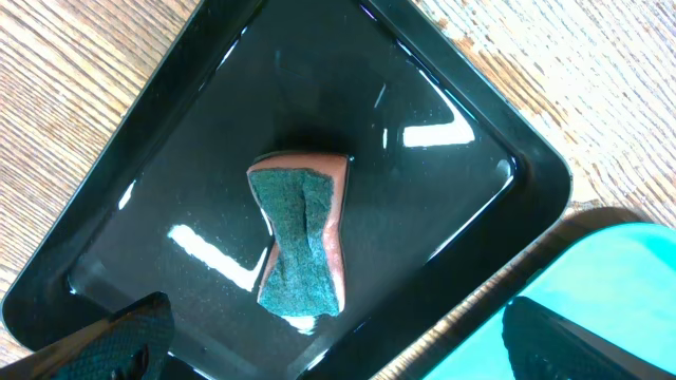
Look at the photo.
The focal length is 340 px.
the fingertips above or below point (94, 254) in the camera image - below
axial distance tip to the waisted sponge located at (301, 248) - 7.9 centimeters
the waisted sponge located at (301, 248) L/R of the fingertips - left
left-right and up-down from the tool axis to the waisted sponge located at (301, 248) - 1.9 centimeters to the left, 3.5 centimeters down
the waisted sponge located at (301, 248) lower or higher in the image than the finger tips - higher
